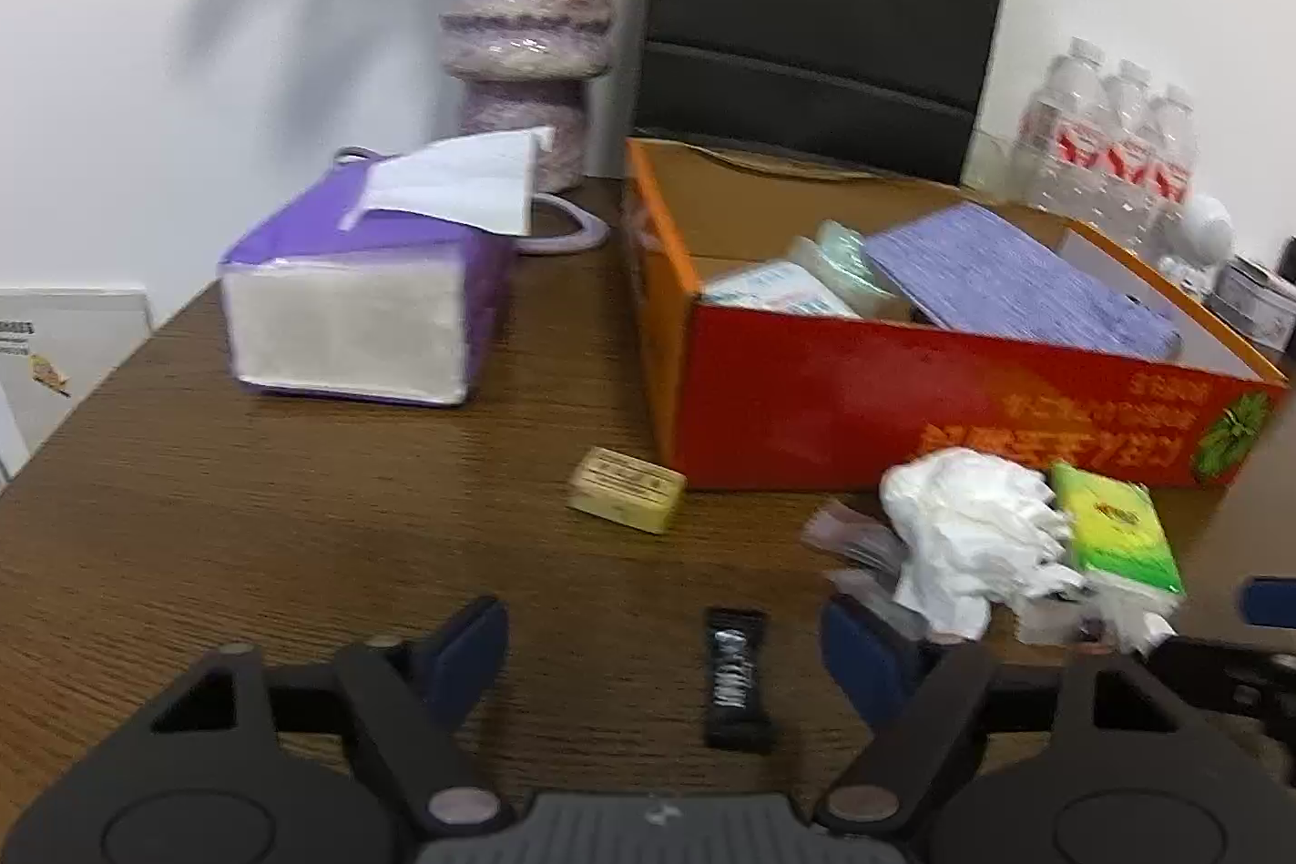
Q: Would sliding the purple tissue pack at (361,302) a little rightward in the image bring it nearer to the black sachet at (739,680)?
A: yes
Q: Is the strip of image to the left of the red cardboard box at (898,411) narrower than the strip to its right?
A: no
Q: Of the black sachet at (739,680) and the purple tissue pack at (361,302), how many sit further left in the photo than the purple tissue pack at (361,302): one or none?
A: none
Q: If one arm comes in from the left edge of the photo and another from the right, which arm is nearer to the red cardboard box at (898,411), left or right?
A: right
